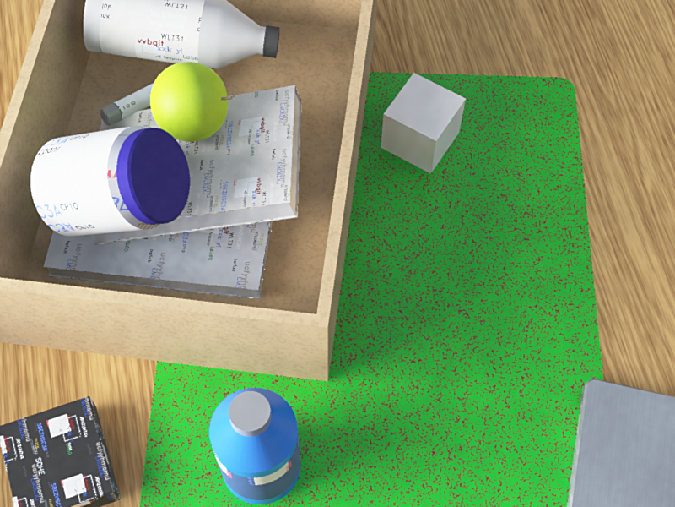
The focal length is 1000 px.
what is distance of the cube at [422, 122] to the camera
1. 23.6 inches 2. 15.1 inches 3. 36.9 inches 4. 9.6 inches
3. 36.9 inches
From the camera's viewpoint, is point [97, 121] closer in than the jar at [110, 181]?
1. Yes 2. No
2. No
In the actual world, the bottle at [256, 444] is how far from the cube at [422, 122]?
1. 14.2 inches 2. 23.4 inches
1. 14.2 inches
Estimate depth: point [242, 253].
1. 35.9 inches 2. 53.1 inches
1. 35.9 inches
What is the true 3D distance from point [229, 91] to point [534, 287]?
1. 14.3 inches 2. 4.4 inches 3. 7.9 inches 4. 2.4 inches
1. 14.3 inches
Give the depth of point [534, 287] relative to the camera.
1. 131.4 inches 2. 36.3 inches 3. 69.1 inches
2. 36.3 inches
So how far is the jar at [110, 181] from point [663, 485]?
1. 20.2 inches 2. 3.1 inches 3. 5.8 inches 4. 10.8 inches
1. 20.2 inches
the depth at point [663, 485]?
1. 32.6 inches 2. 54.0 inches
1. 32.6 inches
